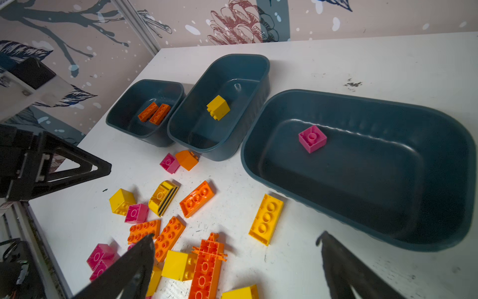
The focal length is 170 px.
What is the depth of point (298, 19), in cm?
43.4
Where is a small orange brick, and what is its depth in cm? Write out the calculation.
Position in the image: (150, 110)
Endpoints: (140, 120), (156, 104)
Size in pixels = √((156 − 140)² + (120 − 104)²) = 23 px
Physical size ≈ 6.5 cm
Depth = focal length × physical size / size in pixels = 170 × 6.5 / 23 = 48.0 cm
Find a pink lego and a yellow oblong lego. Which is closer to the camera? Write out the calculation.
Pink lego: at (312, 138), depth ≈ 28.7 cm
Yellow oblong lego: at (264, 223), depth ≈ 25.5 cm
Compare the depths: 25.5 < 28.7
Answer: yellow oblong lego
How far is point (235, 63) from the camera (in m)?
0.417
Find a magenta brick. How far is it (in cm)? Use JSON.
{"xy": [103, 252], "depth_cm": 31.6}
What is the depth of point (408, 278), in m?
0.186
